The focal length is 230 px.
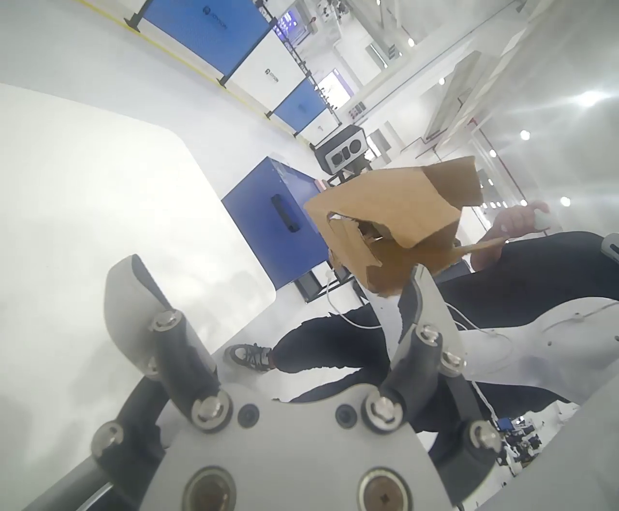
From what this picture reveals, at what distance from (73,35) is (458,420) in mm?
2795

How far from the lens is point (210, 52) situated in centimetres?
287.0

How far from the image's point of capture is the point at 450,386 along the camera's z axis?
74 millimetres

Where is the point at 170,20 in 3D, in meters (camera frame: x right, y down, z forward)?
(-1.440, -2.590, 2.324)

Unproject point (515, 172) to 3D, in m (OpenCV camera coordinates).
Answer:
(5.552, -2.136, 5.652)

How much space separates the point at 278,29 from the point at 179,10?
1.414m

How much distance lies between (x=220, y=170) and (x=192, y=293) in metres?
2.051

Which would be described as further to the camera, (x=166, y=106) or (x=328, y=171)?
(x=166, y=106)

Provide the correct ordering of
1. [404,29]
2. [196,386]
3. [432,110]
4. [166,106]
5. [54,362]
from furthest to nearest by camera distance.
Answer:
1. [432,110]
2. [404,29]
3. [166,106]
4. [54,362]
5. [196,386]

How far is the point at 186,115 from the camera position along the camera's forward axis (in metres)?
2.208

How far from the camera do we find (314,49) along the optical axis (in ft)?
17.794

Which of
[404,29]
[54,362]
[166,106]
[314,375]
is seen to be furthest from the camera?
[404,29]

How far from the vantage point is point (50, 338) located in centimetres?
25.2

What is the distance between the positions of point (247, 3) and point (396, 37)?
3.934 meters

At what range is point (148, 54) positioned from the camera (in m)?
2.184

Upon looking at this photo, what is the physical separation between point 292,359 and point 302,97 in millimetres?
5018

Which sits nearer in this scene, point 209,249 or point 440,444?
point 440,444

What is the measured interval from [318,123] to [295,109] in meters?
0.922

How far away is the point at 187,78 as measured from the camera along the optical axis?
262.8 centimetres

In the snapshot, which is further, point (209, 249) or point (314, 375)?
point (314, 375)

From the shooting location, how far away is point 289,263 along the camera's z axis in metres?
0.785

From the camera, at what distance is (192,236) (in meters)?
0.526

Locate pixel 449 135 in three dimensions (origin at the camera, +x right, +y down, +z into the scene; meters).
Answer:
(4.112, -3.323, 6.213)
